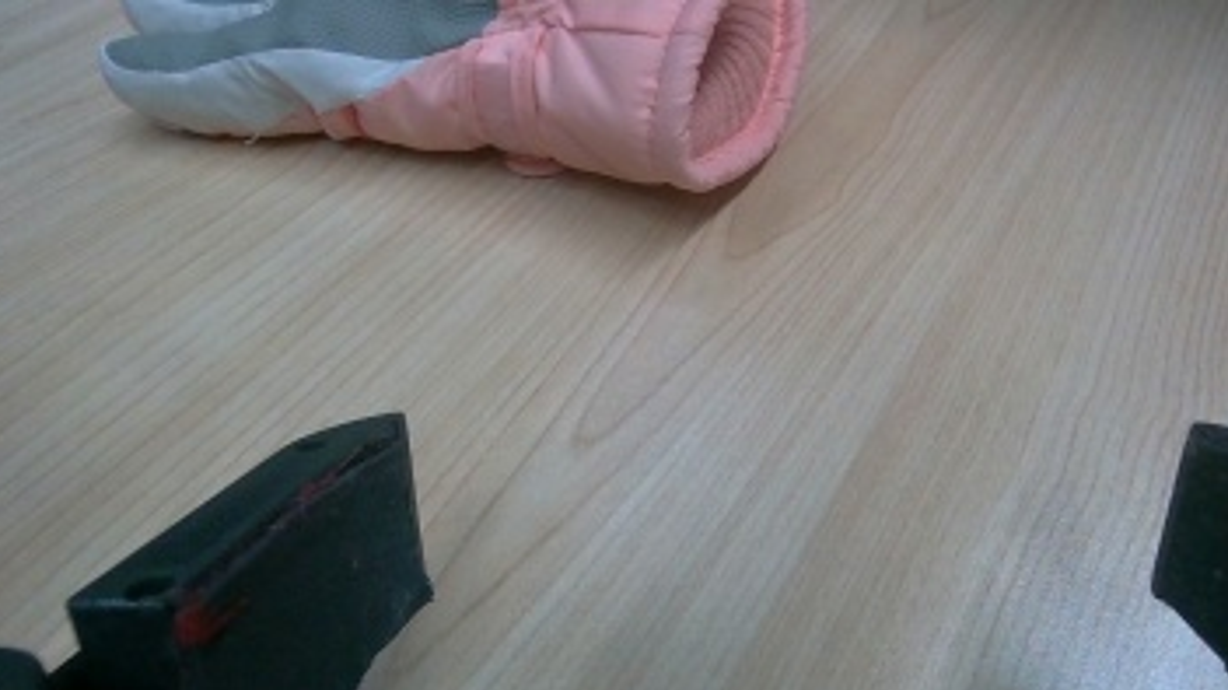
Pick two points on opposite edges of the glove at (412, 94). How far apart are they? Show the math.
Physical size ≈ 18.9 cm
Edges: (117, 94), (792, 94)
Apparent size = 792 - 117 = 675 px
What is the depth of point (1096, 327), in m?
0.157
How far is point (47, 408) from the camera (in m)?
0.158
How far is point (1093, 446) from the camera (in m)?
0.139
